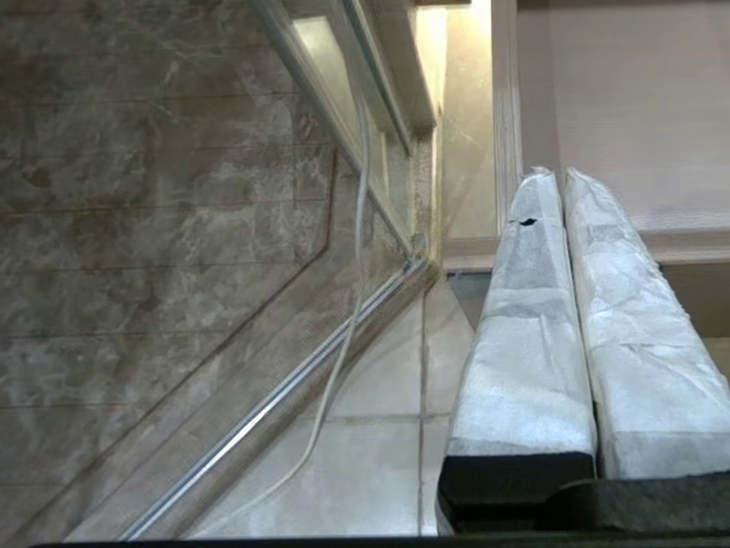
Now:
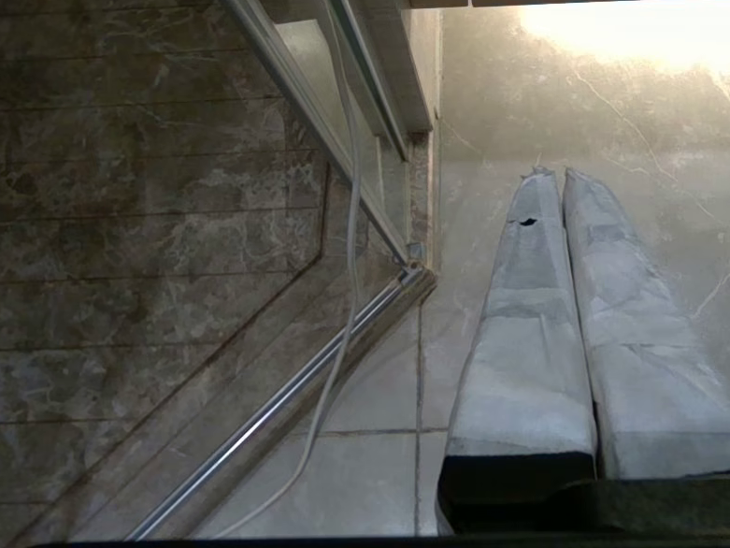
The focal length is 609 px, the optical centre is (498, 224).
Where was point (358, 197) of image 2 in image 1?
[366, 190]
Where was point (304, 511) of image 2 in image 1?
[311, 495]
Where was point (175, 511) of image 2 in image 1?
[186, 494]
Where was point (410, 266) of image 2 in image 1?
[415, 257]
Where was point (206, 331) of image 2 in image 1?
[216, 320]
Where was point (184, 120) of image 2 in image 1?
[194, 115]
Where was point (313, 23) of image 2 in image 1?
[323, 21]
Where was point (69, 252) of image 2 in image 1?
[83, 243]
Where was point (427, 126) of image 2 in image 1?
[431, 122]
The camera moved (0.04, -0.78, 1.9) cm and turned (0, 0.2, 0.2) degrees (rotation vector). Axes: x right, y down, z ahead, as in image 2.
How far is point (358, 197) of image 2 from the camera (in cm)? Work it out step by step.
Match in image 1: (366, 190)
Lens distortion: small
Corrected for the turn = (366, 190) rotated by (0, -0.2, -0.2) degrees = (364, 190)
Parallax in y = 190 - 197 = -7 px, too small to triangulate
Depth ≈ 45.9 cm
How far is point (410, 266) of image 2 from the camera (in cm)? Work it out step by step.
Match in image 1: (415, 257)
Lens distortion: small
Corrected for the turn = (415, 257) rotated by (0, -0.2, -0.2) degrees = (413, 257)
Parallax in y = 257 - 266 = -9 px, too small to triangulate
Depth ≈ 67.3 cm
